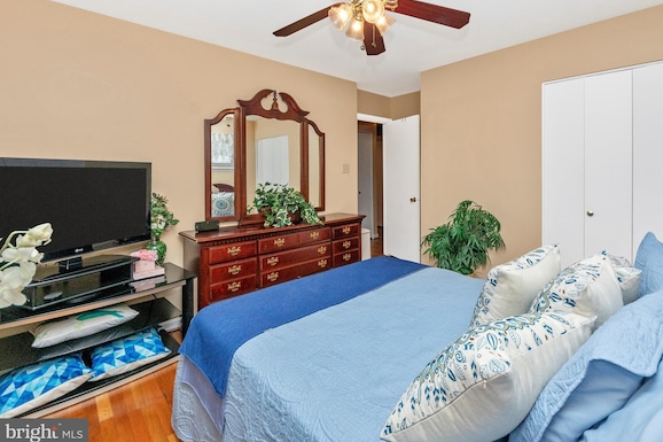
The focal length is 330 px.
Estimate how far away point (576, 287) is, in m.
1.038
